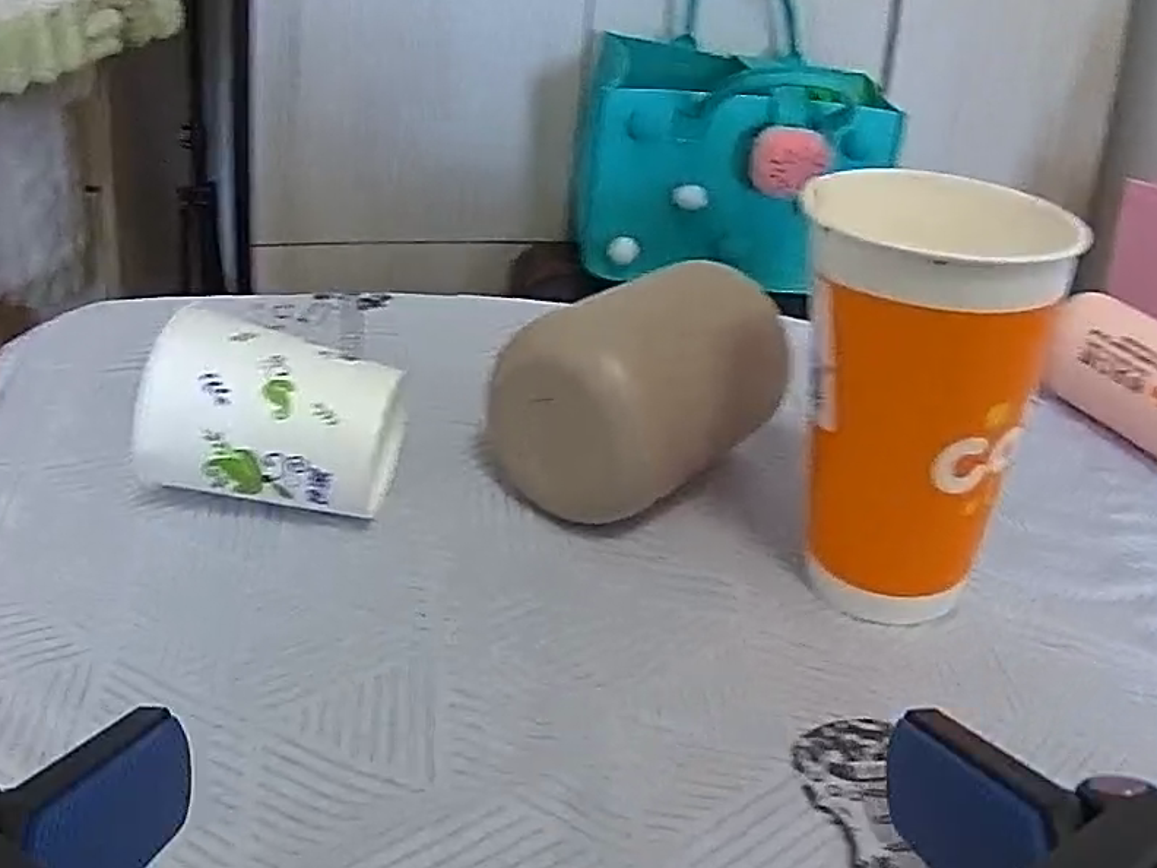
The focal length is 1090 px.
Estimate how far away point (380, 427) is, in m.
0.352
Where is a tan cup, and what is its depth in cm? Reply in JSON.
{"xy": [639, 390], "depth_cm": 35.2}
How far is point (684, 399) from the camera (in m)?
0.363
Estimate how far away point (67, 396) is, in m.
0.423
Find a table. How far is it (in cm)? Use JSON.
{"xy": [441, 731], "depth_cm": 28.9}
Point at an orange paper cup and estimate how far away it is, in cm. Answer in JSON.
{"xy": [928, 409], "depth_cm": 29.7}
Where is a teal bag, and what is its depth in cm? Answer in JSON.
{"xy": [726, 168], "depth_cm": 93.3}
